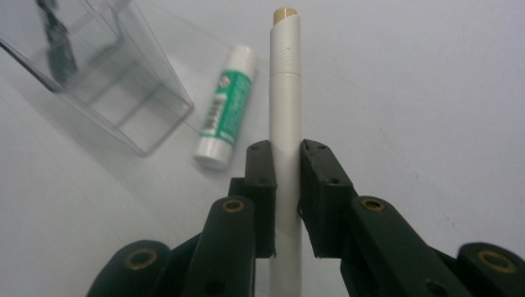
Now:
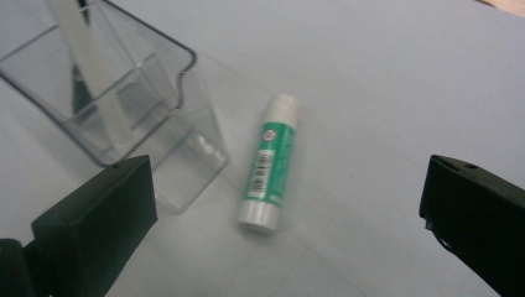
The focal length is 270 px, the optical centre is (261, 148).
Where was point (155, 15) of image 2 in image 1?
out of view
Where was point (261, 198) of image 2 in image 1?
[212, 134]
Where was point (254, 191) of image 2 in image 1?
[207, 129]
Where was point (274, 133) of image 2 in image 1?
[227, 78]
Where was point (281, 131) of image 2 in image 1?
[235, 77]
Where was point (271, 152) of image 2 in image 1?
[224, 96]
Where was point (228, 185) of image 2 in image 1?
[191, 130]
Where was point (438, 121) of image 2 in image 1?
[392, 68]
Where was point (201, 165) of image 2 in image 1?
[167, 114]
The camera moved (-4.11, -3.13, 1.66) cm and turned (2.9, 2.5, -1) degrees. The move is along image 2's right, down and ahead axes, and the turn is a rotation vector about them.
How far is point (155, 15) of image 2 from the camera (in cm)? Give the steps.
Same point in image 1: out of view, so can't triangulate
Depth: about 28.7 cm
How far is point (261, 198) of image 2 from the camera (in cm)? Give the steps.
Same point in image 1: (212, 134)
Lens distortion: small
Corrected for the turn = (212, 134) rotated by (-2.9, -2.5, 1) degrees = (200, 147)
Disparity in x = 200 - 261 = -61 px
Pixels from centre = 200 - 261 = -61 px
Depth = (focal length * move right - pixels from centre * move ahead) / disparity = (270 * (-4.11) - (-61) * 1.66) / (-61) = (-1109.7 - (-101.26)) / (-61) = -1008.44 / (-61) = 16.5 cm
